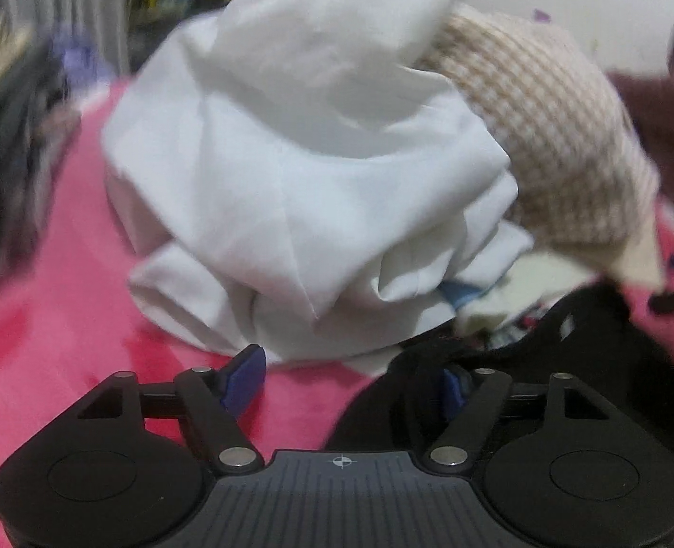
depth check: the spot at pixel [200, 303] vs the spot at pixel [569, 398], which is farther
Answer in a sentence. It's the spot at pixel [200, 303].
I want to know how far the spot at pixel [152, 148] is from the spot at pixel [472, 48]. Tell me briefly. 7.6 inches
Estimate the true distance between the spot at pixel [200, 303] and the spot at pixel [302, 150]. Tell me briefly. About 3.3 inches.
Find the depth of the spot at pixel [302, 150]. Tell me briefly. 6.1 inches, roughly.
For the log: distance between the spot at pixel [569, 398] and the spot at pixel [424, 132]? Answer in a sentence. I'd say 4.3 inches.
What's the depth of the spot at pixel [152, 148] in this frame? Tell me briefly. Roughly 7.1 inches from the viewpoint.
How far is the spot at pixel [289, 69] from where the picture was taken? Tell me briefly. 5.8 inches, roughly.
